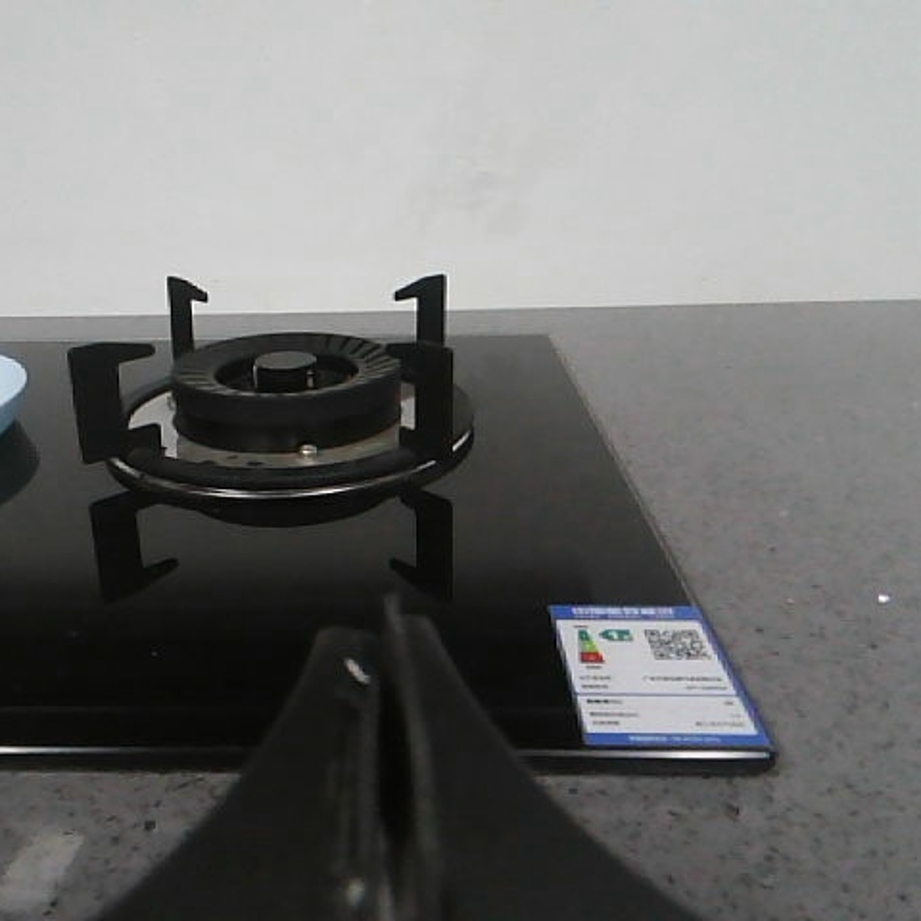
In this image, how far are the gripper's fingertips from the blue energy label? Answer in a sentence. It measures 17.6cm.
